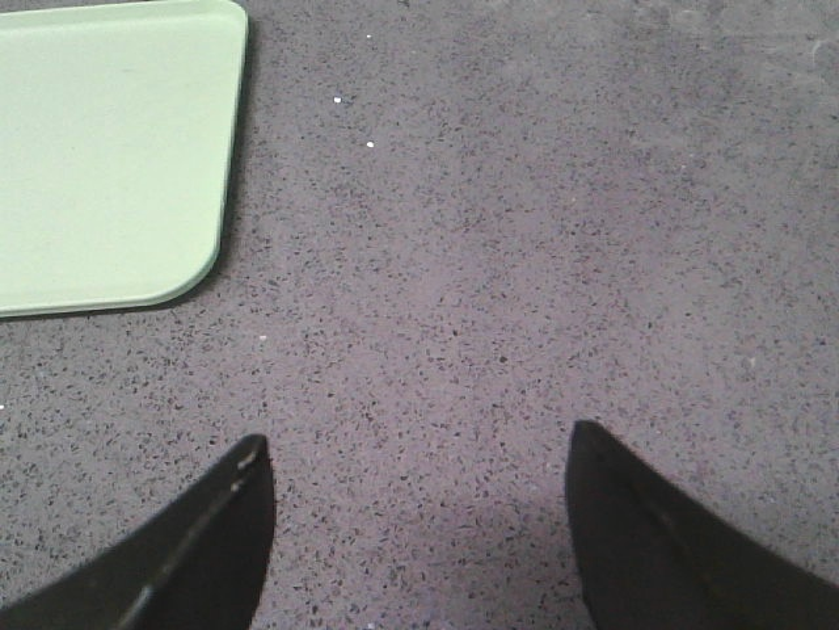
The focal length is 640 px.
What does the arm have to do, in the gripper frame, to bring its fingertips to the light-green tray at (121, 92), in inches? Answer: 7.9 inches to the left, 1.9 inches up, 13.8 inches forward
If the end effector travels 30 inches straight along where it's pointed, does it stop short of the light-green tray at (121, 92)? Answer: No
